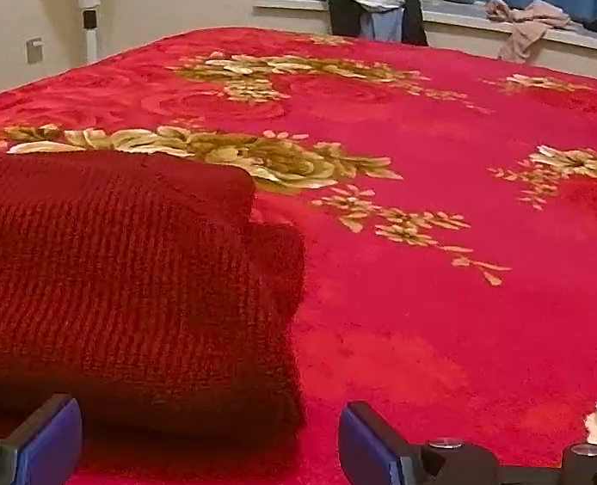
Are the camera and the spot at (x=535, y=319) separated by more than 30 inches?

No.

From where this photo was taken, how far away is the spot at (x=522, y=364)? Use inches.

~15.4 inches.

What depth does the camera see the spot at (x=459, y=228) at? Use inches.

~23.0 inches.

